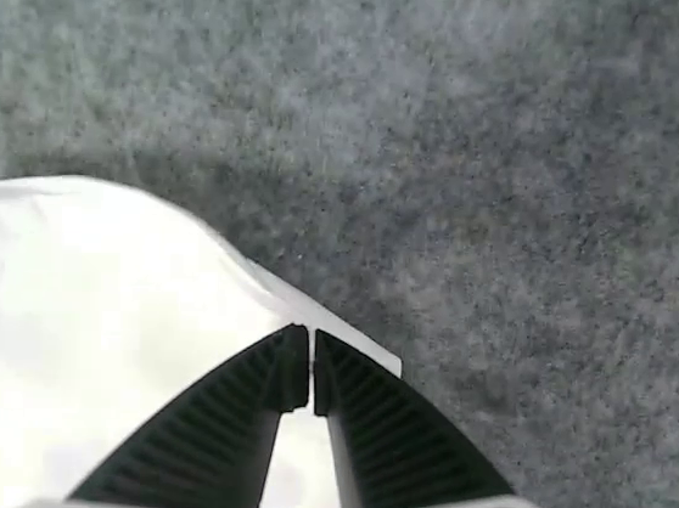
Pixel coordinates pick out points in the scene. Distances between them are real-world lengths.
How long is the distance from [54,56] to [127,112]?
0.87 inches

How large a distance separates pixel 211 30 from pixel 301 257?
6.5 centimetres

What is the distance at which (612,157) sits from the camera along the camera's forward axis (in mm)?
151

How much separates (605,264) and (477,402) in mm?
58

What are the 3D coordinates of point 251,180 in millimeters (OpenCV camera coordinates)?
(-25, -21, 153)

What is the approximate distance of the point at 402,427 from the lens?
0.098m

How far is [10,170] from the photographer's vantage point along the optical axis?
15.1 centimetres

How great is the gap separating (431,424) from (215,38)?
10.8cm

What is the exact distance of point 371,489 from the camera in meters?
0.084

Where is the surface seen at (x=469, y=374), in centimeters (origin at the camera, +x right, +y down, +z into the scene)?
(4.1, 3.8, 17.2)

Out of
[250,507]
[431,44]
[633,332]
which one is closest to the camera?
[250,507]

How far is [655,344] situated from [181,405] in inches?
5.67

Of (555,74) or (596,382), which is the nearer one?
(555,74)

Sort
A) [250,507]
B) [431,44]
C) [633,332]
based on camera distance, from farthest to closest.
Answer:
[633,332], [431,44], [250,507]

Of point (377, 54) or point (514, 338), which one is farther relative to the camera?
point (514, 338)

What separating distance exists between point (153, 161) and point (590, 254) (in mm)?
127

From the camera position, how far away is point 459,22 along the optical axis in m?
0.141

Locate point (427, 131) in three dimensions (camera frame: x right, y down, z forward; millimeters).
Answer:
(24, -33, 149)

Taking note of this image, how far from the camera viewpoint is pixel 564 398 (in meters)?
0.175

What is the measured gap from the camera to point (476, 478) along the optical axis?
0.084m

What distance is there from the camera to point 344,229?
0.157 meters

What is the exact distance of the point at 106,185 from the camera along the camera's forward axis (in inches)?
5.60
